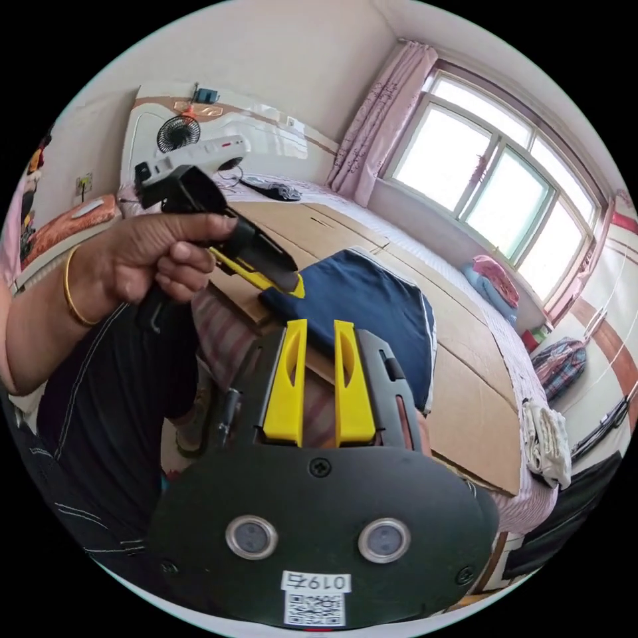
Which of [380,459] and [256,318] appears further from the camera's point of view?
[256,318]

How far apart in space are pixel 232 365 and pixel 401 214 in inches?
93.05

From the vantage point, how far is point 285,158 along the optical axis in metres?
1.234

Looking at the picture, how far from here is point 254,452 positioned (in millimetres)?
47

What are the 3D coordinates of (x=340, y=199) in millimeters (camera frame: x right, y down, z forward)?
(218, -1264, 1642)

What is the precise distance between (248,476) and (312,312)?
0.244 metres

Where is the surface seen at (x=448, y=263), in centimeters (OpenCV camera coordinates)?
(139.8, -65.2, 167.7)

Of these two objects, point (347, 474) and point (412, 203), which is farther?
point (412, 203)

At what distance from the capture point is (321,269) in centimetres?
36.8

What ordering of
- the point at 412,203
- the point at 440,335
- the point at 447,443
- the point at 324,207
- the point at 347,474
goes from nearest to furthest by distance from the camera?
the point at 347,474, the point at 447,443, the point at 440,335, the point at 324,207, the point at 412,203

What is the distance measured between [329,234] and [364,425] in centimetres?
68.9

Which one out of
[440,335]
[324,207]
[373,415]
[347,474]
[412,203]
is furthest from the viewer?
[412,203]

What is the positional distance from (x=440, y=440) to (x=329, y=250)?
0.531 metres

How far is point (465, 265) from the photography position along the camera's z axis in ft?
5.533

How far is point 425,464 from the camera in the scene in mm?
42

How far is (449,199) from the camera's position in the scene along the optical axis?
166.6 centimetres

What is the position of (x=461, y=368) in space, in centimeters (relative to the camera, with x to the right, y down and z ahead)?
(33.7, 10.6, 35.9)

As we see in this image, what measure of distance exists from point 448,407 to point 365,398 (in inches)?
12.29

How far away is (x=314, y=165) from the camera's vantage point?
61.29 inches

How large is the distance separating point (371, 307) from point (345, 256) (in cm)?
17.3

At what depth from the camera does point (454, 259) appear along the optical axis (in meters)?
1.822

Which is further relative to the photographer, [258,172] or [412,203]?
[412,203]

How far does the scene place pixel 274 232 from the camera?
48.3 cm
